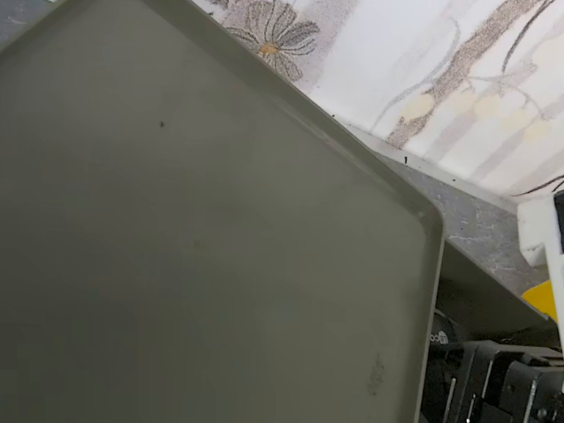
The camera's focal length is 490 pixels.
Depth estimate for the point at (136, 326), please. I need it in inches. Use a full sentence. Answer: The estimated depth of the point at (136, 326) from the camera is 6.6 in.
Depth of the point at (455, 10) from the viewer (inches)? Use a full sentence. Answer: Relative to the camera, the point at (455, 10) sits at a depth of 20.7 in.
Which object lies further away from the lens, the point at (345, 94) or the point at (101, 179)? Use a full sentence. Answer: Of the point at (345, 94) and the point at (101, 179), the one sitting further away is the point at (345, 94).
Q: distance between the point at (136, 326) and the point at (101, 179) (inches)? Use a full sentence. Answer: The point at (101, 179) lies at a distance from the point at (136, 326) of about 2.0 in.
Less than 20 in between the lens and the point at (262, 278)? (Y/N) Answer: Y
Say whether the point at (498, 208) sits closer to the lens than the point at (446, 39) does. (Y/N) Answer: N
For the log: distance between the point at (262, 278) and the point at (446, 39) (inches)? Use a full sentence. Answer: The distance from the point at (262, 278) to the point at (446, 39) is 18.1 in.
